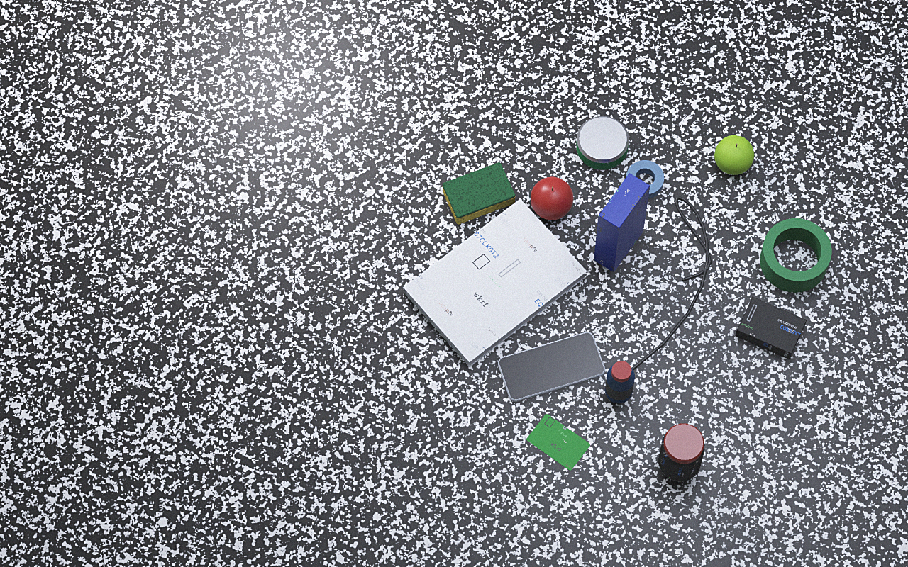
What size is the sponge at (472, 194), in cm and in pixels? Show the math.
True span: about 10.5 cm
Opposite edges: (448, 204), (508, 182)
Span in pixels = sqrt((508 - 448)^2 + (204 - 182)^2) = 64 px
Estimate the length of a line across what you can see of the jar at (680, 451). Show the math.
True span: about 6.5 cm
Opposite edges: (660, 447), (702, 457)
Span in pixels = sqrt((702 - 660)^2 + (457 - 447)^2) = 43 px
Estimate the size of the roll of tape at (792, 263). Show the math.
True span: about 11.8 cm
Opposite edges: (783, 290), (807, 220)
Span in pixels = sqrt((807 - 783)^2 + (290 - 220)^2) = 74 px
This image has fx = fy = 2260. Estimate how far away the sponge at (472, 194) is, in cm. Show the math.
Distance = focal length * true span / span in pixels = 2260 * 10.5 / 64 = 370.8 cm
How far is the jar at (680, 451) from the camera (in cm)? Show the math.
Distance = focal length * true span / span in pixels = 2260 * 6.5 / 43 = 341.6 cm
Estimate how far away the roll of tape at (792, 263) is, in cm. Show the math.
Distance = focal length * true span / span in pixels = 2260 * 11.8 / 74 = 360.4 cm
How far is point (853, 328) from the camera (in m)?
3.58
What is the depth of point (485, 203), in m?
3.64
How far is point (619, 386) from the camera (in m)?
3.47
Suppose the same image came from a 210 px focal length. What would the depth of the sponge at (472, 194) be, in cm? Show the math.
Distance = focal length * true span / span in pixels = 210 * 10.5 / 64 = 34.5 cm
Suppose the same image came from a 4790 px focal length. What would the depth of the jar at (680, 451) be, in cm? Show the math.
Distance = focal length * true span / span in pixels = 4790 * 6.5 / 43 = 724.1 cm
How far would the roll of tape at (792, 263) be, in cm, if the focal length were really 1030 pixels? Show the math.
Distance = focal length * true span / span in pixels = 1030 * 11.8 / 74 = 164.2 cm
